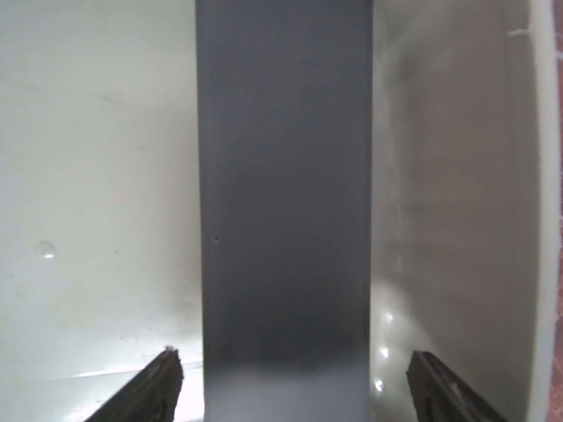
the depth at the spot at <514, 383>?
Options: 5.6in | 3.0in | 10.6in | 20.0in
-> 3.0in
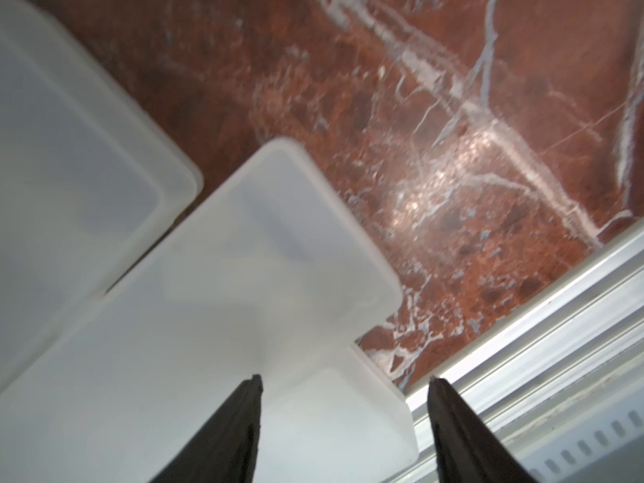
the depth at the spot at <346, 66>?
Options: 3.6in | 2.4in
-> 3.6in
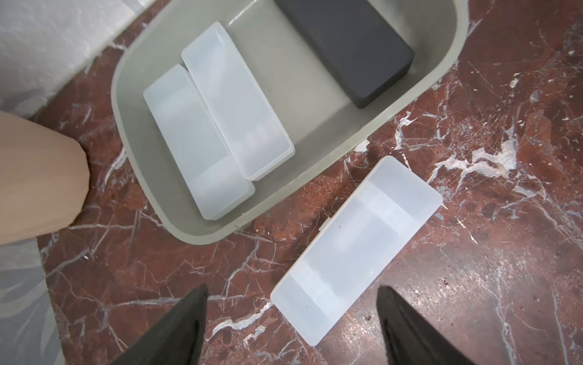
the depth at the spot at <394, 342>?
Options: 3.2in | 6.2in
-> 3.2in
